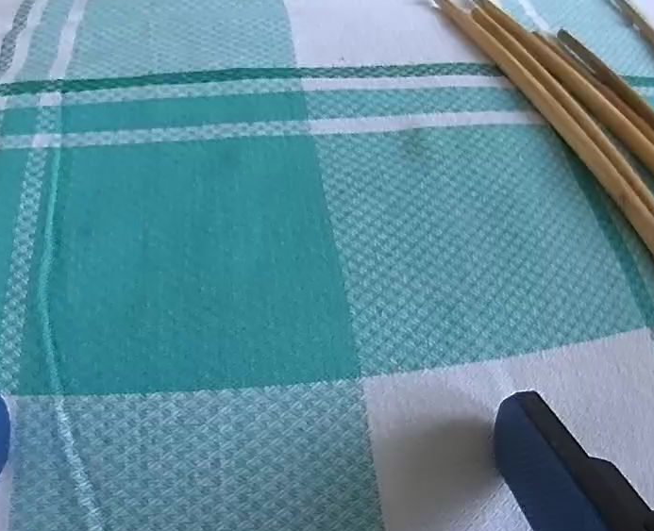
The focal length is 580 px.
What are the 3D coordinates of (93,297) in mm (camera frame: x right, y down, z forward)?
(-51, 7, 120)

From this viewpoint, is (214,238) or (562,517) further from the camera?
(214,238)

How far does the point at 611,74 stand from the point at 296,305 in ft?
0.475

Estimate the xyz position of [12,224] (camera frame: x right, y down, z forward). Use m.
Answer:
(-0.077, -0.010, 0.128)

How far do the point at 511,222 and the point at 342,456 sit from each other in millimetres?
75

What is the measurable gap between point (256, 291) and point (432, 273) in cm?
4.1

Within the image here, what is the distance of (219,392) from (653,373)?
0.334 ft

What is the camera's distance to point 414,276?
0.134 metres

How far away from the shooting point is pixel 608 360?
12.6 centimetres

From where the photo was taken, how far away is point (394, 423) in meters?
0.114

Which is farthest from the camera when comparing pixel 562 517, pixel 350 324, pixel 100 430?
pixel 350 324

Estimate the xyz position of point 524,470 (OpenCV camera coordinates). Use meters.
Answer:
(0.037, 0.038, 0.099)

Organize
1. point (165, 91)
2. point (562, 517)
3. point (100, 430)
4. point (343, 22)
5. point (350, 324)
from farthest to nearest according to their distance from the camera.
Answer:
point (343, 22) → point (165, 91) → point (350, 324) → point (100, 430) → point (562, 517)

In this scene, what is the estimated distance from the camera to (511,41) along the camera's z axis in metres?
0.183

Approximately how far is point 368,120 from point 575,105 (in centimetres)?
6.8

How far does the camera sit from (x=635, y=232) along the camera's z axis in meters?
0.149

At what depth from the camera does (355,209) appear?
142mm

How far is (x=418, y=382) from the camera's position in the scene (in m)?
0.120

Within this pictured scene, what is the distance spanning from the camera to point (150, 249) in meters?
0.129

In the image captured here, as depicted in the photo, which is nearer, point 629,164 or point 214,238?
point 214,238

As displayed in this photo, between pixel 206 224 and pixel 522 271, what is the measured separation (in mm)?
77

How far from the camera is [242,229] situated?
13.5 cm

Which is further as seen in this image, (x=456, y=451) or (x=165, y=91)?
(x=165, y=91)
